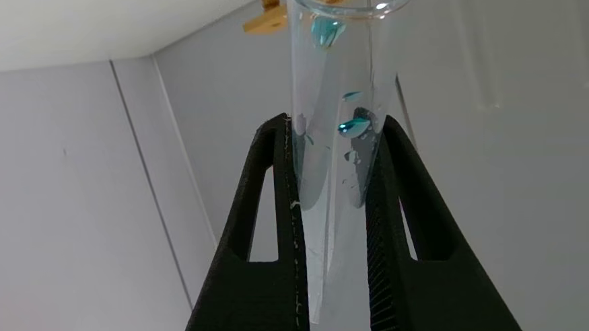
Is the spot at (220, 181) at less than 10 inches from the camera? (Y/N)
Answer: N.
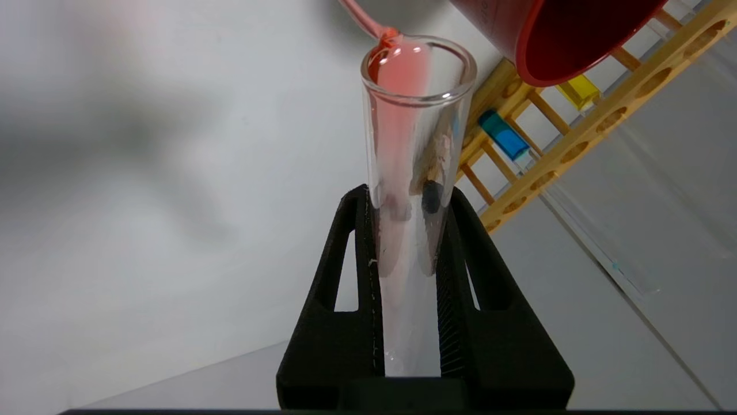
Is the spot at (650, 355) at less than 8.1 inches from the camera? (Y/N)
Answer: N.
